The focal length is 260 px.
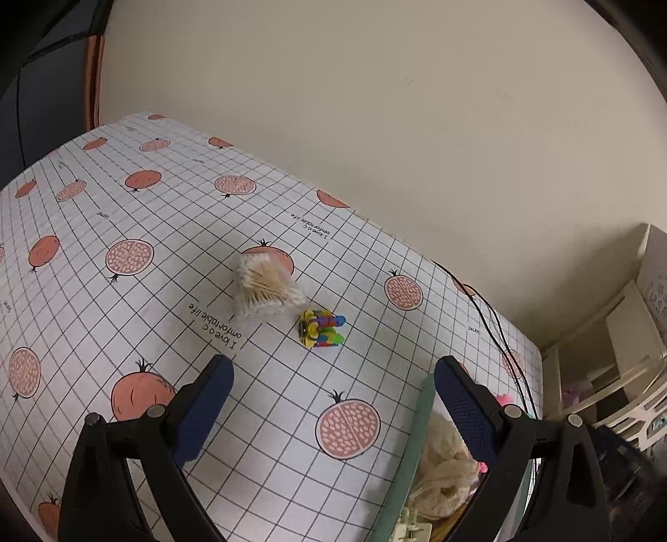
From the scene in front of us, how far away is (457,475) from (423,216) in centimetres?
38.2

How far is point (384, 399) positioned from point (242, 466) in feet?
0.522

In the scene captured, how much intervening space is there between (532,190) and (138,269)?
22.67 inches

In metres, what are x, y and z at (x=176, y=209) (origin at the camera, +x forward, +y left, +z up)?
(0.306, 0.222, 0.108)

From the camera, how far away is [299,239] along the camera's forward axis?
35.0cm

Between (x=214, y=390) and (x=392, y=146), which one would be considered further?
(x=392, y=146)

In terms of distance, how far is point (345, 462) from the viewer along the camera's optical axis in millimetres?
198

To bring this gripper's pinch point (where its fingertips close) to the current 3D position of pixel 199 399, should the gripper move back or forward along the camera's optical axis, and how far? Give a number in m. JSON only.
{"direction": "back", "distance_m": 0.055}

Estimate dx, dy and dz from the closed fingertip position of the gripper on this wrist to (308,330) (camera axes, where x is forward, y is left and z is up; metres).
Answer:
(0.112, 0.022, -0.009)

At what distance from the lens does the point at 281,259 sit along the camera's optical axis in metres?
0.317

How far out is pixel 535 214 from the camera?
327 mm

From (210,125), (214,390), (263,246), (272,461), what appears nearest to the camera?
(214,390)

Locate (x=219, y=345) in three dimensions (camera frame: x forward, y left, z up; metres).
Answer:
(0.227, 0.109, -0.058)

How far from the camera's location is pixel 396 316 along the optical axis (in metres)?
0.326

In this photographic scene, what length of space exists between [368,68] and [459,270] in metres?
0.389

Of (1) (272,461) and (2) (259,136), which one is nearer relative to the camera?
(1) (272,461)

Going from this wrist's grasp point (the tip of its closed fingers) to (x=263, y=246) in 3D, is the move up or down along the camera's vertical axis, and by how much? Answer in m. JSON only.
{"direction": "up", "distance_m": 0.085}

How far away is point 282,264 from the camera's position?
12.34 inches

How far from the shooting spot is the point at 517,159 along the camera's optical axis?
28.8cm

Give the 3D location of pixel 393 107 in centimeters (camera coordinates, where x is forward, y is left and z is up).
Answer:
(31.7, -9.4, 27.1)

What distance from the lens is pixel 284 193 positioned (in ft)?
1.322

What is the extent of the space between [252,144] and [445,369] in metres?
0.498

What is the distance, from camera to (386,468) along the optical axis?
0.665ft

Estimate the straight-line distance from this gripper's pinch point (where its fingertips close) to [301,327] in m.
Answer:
0.128

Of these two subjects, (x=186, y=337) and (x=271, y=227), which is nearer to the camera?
(x=186, y=337)

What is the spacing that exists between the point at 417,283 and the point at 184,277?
1.062 feet

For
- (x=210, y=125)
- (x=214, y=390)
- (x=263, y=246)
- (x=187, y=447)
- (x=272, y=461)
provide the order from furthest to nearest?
(x=210, y=125) → (x=263, y=246) → (x=272, y=461) → (x=214, y=390) → (x=187, y=447)
